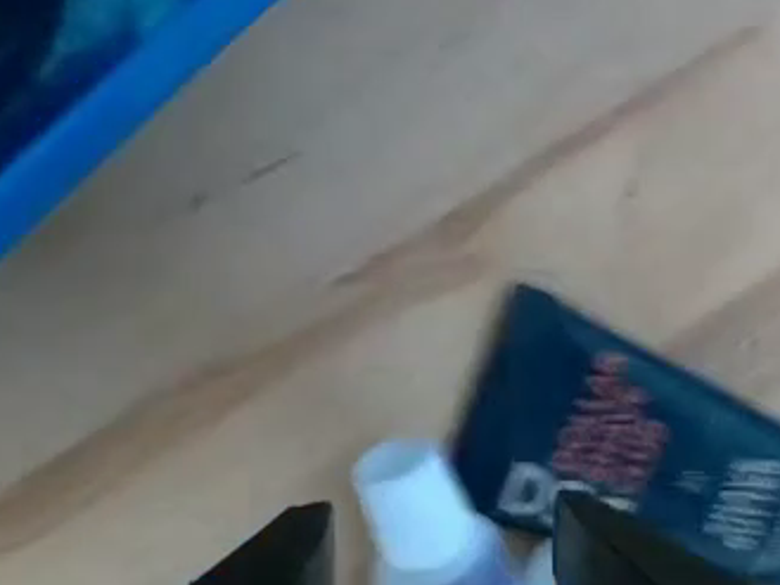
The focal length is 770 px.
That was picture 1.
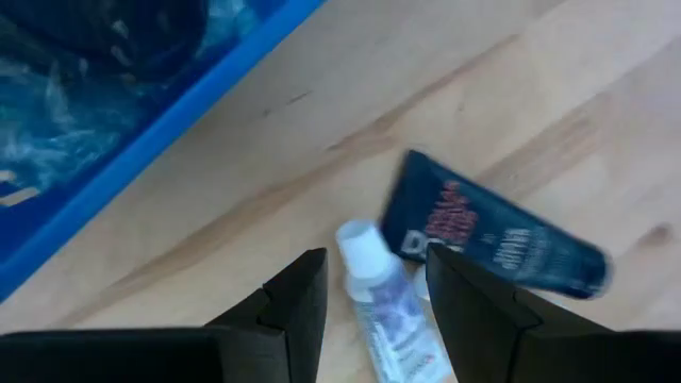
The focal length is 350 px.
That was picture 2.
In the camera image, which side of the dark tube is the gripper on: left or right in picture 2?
left
